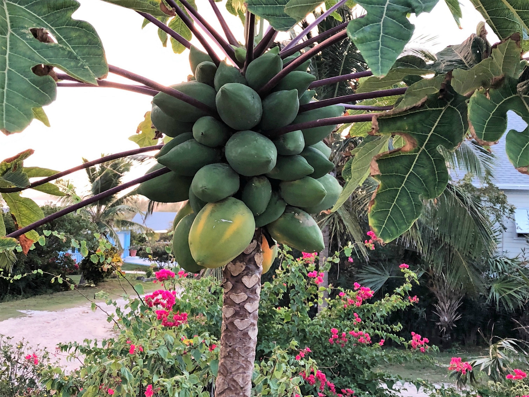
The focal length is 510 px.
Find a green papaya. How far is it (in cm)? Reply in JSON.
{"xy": [221, 232], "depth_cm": 127.9}
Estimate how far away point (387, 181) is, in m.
1.230
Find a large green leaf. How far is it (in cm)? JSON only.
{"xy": [415, 161], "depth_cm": 123.4}
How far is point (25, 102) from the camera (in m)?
1.154
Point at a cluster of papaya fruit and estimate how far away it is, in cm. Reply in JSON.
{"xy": [243, 162], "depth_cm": 128.8}
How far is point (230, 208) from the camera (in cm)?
129.8
